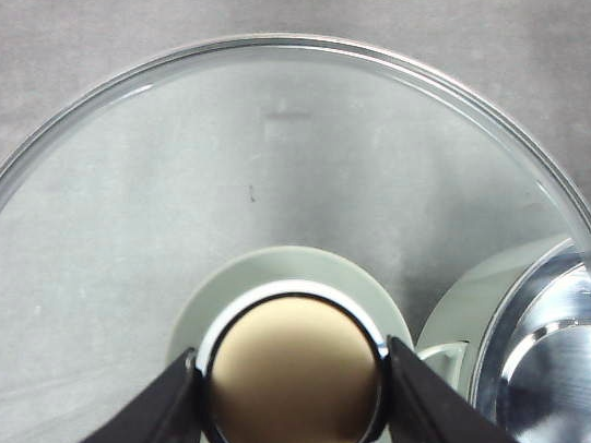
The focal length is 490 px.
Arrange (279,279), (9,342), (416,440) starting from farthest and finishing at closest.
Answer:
(9,342) > (279,279) > (416,440)

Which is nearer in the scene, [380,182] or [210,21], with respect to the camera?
[380,182]

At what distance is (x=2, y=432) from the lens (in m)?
0.369

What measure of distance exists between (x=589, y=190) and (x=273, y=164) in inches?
10.60

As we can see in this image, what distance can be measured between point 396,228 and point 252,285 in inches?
12.13

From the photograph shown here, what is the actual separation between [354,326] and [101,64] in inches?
16.43

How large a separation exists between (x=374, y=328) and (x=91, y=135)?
1.262ft

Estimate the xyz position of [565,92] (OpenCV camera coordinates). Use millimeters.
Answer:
(240, -115, 445)

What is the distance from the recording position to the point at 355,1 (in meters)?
0.467

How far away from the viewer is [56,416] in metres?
0.373

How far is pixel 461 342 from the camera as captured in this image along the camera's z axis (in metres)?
0.273

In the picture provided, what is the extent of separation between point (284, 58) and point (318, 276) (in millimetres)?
96

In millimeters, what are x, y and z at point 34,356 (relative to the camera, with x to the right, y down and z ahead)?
(-201, 104, 384)

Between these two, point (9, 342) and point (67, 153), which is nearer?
point (9, 342)

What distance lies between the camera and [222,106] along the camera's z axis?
0.440 meters

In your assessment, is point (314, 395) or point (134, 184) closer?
point (314, 395)

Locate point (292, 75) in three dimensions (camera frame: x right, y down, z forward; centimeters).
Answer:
(-0.3, -13.0, 44.6)

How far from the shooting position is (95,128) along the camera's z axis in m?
0.433

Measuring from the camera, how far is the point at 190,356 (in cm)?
11.5

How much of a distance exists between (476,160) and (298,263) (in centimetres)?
34.5

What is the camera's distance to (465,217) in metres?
0.416

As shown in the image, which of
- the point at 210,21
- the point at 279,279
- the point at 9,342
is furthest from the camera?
the point at 210,21

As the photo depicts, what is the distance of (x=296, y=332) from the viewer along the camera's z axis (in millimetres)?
110
